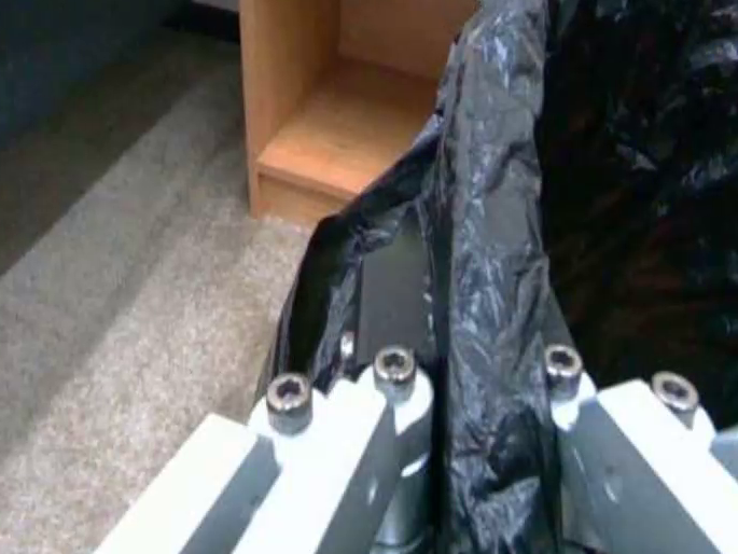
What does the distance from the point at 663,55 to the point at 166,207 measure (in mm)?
683

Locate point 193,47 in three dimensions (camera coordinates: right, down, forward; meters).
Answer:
(-0.339, -0.333, 1.016)

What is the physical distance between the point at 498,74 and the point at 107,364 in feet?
1.865

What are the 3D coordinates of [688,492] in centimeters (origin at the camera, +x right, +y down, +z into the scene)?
(3.9, 2.0, 6.3)

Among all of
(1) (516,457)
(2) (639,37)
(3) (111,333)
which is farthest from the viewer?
(3) (111,333)

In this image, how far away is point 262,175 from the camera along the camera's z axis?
720 mm

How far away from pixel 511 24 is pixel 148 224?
0.680m

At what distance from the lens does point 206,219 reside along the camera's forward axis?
2.389 ft

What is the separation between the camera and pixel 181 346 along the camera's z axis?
0.600 meters

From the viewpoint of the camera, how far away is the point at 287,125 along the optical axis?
763mm

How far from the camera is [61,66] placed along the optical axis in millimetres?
497

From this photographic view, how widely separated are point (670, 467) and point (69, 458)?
1.848ft

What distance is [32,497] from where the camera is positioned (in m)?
0.492

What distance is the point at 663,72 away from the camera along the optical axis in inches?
6.89

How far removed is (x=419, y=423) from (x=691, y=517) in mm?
40

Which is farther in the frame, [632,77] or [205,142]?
[205,142]

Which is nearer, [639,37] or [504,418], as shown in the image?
[504,418]

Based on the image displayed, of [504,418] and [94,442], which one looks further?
[94,442]

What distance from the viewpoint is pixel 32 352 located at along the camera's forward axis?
58.5cm

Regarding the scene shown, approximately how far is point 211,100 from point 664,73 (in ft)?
2.759

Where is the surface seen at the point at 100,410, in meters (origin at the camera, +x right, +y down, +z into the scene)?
(-0.271, 0.100, 0.547)

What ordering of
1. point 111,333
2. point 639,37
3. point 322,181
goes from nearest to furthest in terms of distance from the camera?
point 639,37 → point 111,333 → point 322,181

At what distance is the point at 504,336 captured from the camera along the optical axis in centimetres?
8.9
